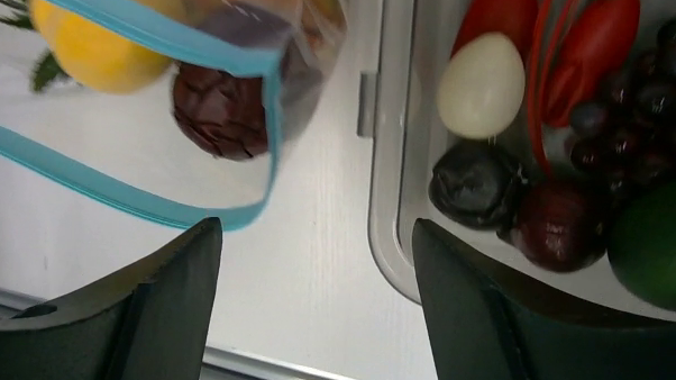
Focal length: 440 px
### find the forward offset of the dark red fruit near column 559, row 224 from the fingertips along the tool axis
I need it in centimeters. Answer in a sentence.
Ignoring sideways offset, the dark red fruit near column 559, row 224 is ahead of the fingertips along the tool axis by 4.7 centimeters.

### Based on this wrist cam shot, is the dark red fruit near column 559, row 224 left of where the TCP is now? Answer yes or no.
no

